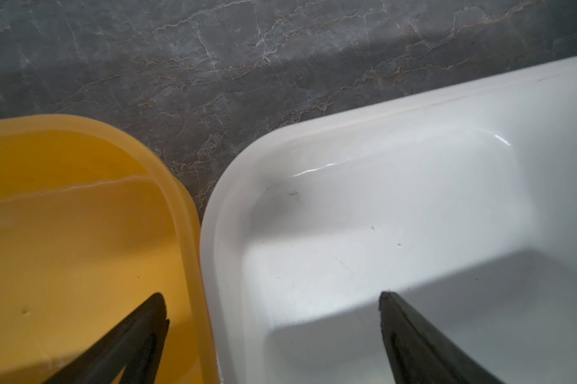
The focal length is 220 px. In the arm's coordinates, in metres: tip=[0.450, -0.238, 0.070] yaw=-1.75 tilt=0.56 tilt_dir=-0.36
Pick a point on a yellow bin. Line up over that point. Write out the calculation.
Yellow bin: pixel (79, 220)
Going straight down, the gripper lands at: (261, 270)
Gap right in the picture ≈ -0.116 m
Gap up in the picture ≈ 0.033 m
Picture right, in the arm's axes = (cos(yaw), sin(yaw)) = (cos(-1.75), sin(-1.75)) = (-0.178, -0.984)
Picture up, in the arm's axes = (-sin(yaw), cos(yaw)) = (0.984, -0.178)
Move = gap right × picture right + gap up × picture up = -0.116 × (-0.178, -0.984) + 0.033 × (0.984, -0.178) = (0.053, 0.108) m
Goal = tip + move = (0.450, -0.238) + (0.053, 0.108) = (0.503, -0.130) m
Length of the move = √(0.053² + 0.108²) = 0.120 m
Lined up before moving (within 0.02 m)? 0.120 ≥ 0.02, so no
